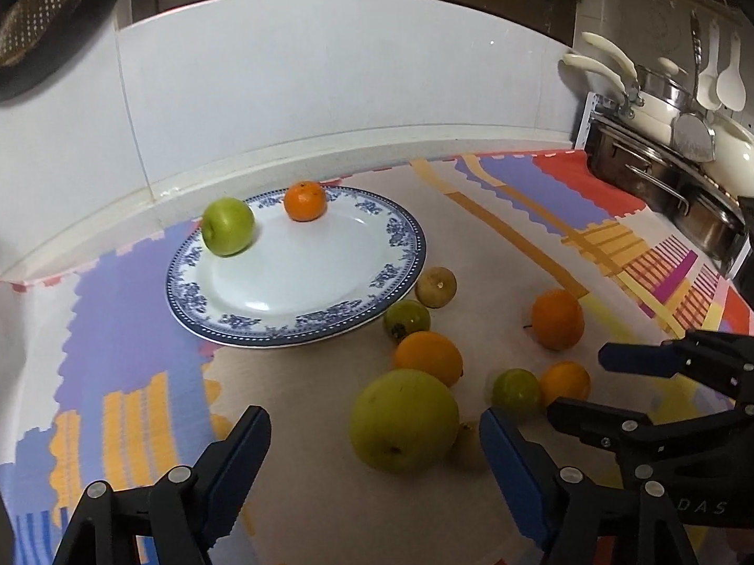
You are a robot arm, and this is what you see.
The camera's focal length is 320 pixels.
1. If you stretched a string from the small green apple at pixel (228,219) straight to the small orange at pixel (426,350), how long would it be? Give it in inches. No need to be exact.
8 in
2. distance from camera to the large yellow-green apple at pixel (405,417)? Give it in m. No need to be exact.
0.12 m
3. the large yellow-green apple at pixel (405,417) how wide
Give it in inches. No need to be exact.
2 in
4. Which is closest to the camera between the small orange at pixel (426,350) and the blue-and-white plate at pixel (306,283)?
The small orange
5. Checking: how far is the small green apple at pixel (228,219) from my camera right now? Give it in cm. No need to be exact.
23 cm
